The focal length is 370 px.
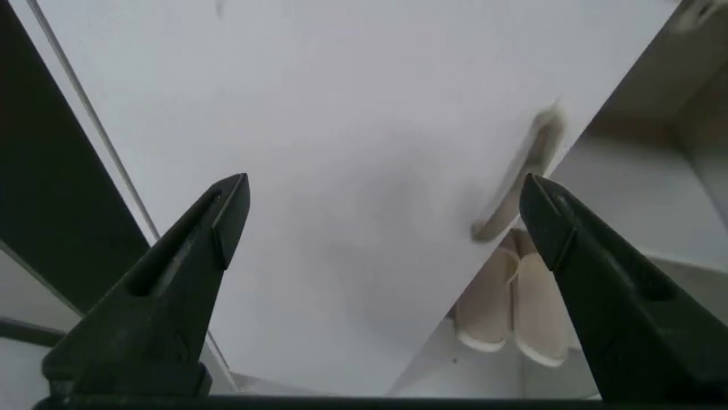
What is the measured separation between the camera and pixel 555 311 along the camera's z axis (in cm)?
52.9

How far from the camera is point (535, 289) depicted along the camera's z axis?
1.811 feet

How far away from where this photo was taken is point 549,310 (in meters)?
0.53

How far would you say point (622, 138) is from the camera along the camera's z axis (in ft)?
1.51

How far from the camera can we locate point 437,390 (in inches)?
26.68

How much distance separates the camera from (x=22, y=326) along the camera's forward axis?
474 mm

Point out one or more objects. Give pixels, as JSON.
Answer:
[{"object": "pale slippers", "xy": [512, 298]}]

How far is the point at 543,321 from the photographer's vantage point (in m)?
0.52
